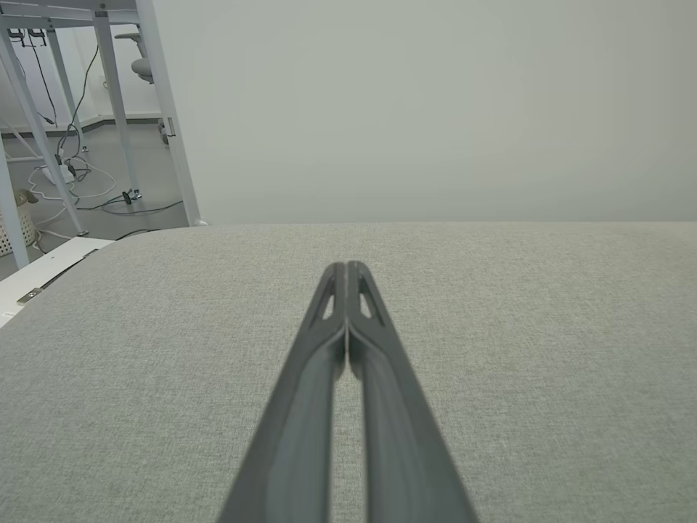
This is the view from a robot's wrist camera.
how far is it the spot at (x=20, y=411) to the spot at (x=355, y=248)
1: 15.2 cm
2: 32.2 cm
2: 32.2 cm
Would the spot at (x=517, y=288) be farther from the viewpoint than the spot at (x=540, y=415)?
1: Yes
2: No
1: Yes
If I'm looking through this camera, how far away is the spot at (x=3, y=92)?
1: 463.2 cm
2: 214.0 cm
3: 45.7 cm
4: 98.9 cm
2: 214.0 cm
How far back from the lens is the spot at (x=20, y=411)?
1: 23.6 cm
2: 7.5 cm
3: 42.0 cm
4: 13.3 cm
1: 23.6 cm
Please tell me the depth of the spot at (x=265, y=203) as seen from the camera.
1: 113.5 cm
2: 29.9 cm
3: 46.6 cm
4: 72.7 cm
4: 72.7 cm
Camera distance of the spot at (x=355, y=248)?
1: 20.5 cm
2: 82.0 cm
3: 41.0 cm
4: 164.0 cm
3: 41.0 cm
